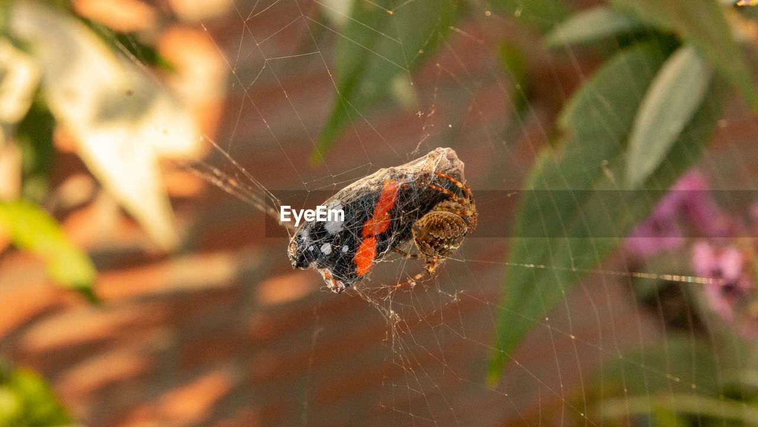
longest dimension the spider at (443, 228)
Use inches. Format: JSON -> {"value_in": 0.8}
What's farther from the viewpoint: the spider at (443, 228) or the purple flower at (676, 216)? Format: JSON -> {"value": "purple flower"}
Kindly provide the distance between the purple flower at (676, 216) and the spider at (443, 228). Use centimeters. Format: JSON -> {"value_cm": 9.6}
